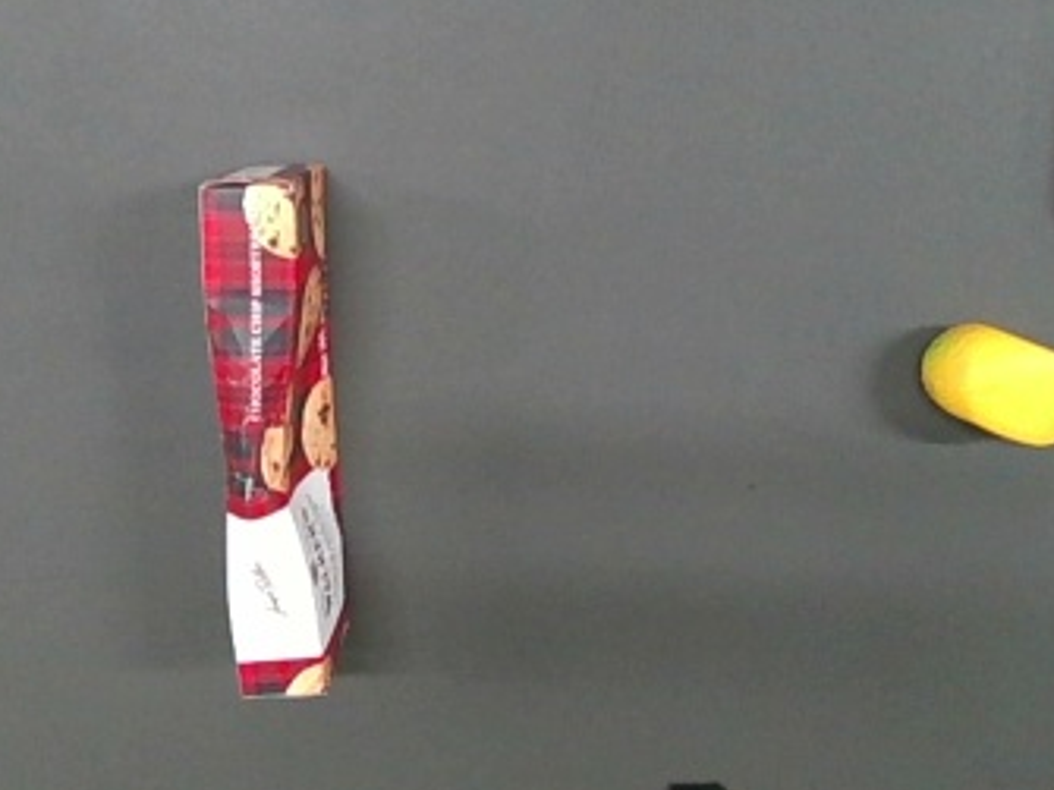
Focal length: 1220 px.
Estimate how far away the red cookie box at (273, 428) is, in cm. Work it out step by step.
Physical size ≈ 22.0 cm
Edge pixels: (261, 169), (287, 694)
Size in the image = √((287 − 261)² + (694 − 169)²) = 526 px
Distance from the camera = focal length × physical size ÷ size in the image = 1220 × 22.0 ÷ 526 = 51.0 cm
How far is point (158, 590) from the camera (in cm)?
64.0
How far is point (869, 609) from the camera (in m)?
0.643
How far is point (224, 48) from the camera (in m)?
0.573
